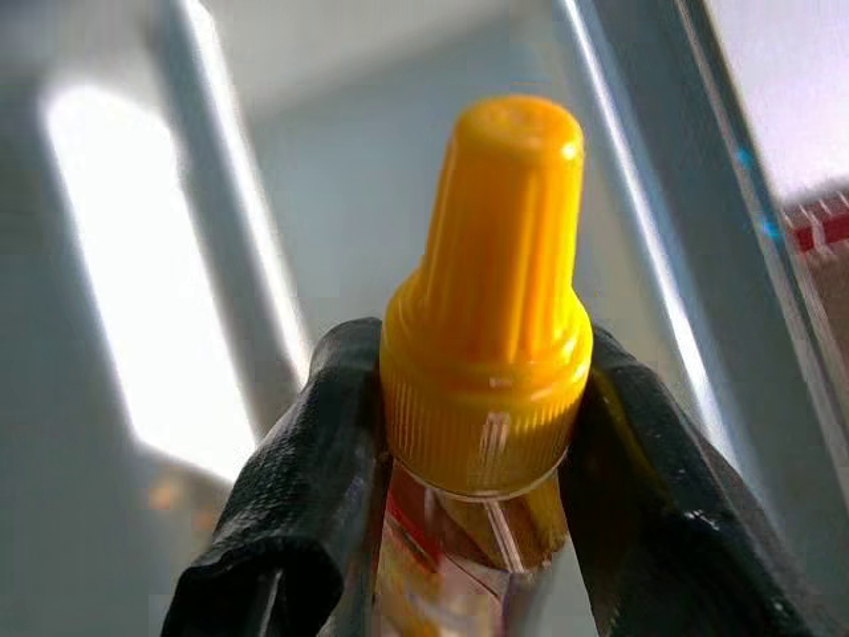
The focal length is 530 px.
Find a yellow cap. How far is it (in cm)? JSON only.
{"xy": [487, 344], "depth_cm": 6.1}
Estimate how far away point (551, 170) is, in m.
0.057
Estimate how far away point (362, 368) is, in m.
0.072
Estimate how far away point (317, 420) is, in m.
0.064
